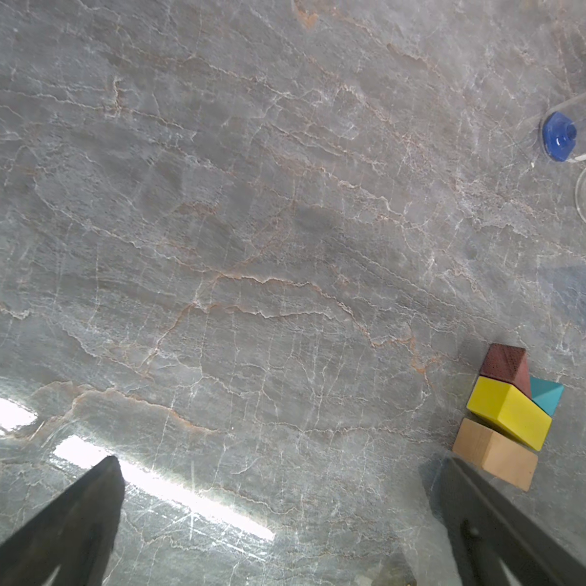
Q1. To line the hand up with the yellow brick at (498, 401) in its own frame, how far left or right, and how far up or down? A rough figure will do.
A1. Right: 0.18 metres, then down: 0.10 metres.

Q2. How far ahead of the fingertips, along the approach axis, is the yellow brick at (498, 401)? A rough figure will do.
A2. 0.13 metres.

